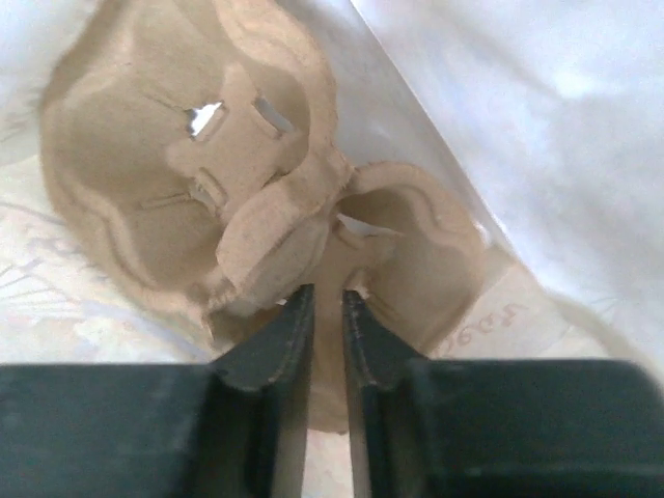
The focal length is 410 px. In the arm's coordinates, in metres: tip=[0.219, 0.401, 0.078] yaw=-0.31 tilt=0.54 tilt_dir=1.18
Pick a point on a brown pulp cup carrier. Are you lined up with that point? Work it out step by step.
Brown pulp cup carrier: pixel (199, 178)
Where the gripper would land: (325, 288)
Gap right in the picture: about -0.052 m
Gap up in the picture: about 0.037 m
Picture right, in the arm's axes = (cos(yaw), sin(yaw)) = (cos(-0.31), sin(-0.31)) = (0.952, -0.305)
Picture up, in the arm's axes = (-sin(yaw), cos(yaw)) = (0.305, 0.952)
Move = gap right * picture right + gap up * picture up = -0.052 * (0.952, -0.305) + 0.037 * (0.305, 0.952) = (-0.038, 0.051) m
Goal = tip + move = (0.219, 0.401) + (-0.038, 0.051) = (0.181, 0.452) m
Distance to move = sqrt((-0.038)^2 + 0.051^2) = 0.064 m
Lined up (within 0.02 m)? 0.064 >= 0.02, so no
